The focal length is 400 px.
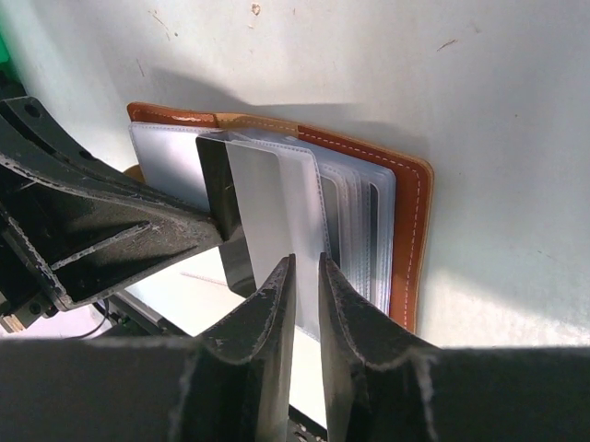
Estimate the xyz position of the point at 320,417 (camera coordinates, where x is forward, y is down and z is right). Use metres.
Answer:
(0.262, 0.131, 0.017)

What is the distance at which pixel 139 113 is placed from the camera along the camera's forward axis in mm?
192

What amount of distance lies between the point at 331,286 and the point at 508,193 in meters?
0.055

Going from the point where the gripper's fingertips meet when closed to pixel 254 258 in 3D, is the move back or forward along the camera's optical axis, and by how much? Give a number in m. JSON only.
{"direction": "forward", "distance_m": 0.042}

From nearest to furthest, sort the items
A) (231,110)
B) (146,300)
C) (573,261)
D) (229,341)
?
1. (229,341)
2. (573,261)
3. (231,110)
4. (146,300)

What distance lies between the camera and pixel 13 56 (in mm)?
375

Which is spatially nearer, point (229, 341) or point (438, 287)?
point (229, 341)

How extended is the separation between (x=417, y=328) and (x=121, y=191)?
0.474 ft

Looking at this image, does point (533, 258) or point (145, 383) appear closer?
point (145, 383)

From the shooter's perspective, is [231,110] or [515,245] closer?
[515,245]

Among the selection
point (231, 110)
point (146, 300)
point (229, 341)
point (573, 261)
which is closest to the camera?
point (229, 341)

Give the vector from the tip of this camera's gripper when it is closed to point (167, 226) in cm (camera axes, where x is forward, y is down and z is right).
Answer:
(4.3, -1.4, -6.5)

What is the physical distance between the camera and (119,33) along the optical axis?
21.9cm

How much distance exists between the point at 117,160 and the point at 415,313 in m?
0.256

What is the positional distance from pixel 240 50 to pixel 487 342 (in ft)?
0.469

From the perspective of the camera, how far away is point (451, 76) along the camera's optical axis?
104mm

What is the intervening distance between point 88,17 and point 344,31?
0.189 meters

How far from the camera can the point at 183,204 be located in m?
0.191

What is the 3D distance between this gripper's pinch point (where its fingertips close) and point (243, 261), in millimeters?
59

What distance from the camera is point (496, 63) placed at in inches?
3.74

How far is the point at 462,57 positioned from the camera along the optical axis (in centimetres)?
10.0

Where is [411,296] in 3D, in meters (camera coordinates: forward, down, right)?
(0.142, 0.028, 0.042)

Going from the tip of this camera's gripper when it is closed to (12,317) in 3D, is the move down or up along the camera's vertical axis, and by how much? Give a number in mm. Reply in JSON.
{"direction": "down", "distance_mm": 26}

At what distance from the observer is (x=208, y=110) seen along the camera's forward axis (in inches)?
7.56

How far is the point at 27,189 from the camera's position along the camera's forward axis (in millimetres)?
187

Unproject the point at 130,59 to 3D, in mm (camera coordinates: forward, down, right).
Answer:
(224, -90, -91)

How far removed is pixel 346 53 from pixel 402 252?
68mm
